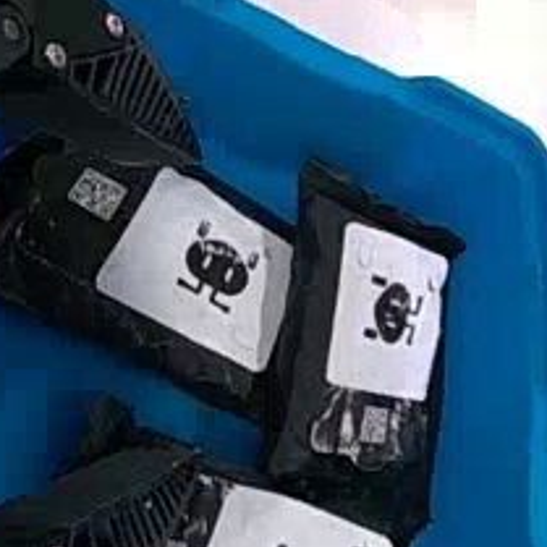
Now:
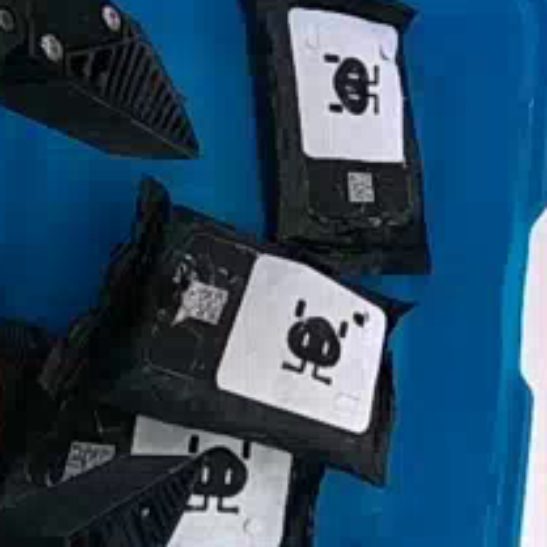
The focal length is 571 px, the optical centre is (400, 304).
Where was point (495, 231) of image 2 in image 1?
[515, 418]
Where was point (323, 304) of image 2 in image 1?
[310, 546]
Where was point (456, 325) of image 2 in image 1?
[478, 534]
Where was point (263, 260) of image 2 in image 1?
[235, 493]
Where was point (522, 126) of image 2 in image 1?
[533, 296]
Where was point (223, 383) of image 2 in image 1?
out of view
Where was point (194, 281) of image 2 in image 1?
hidden
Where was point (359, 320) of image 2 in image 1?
out of view
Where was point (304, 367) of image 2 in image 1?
out of view
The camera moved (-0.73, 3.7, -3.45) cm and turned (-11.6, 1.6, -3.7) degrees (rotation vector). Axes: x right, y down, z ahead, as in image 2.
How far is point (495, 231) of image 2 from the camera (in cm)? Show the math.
Match in image 1: (515, 418)
Lens distortion: small
Without the rotation = (515, 418) rotated by (11.6, -1.6, 3.7) degrees = (493, 307)
Shift in y = 307 − 231 = 76 px
Pixels from centre = 307 − 304 = 3 px
Depth = (focal length × move down − pixels from centre × move ahead) / shift = (571 × 3.7 − 3 × (-3.45)) / 76 = (2112.7 − (-10.35)) / 76 = 2123.05 / 76 = 27.9 cm
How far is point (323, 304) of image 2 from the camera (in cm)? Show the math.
Match in image 1: (310, 546)
Lens distortion: small
Without the rotation = (310, 546) rotated by (11.6, -1.6, 3.7) degrees = (288, 413)
Shift in y = 413 − 304 = 109 px
Pixels from centre = 413 − 304 = 109 px
Depth = (focal length × move down − pixels from centre × move ahead) / shift = (571 × 3.7 − 109 × (-3.45)) / 109 = (2112.7 − (-376.05)) / 109 = 2488.75 / 109 = 22.8 cm
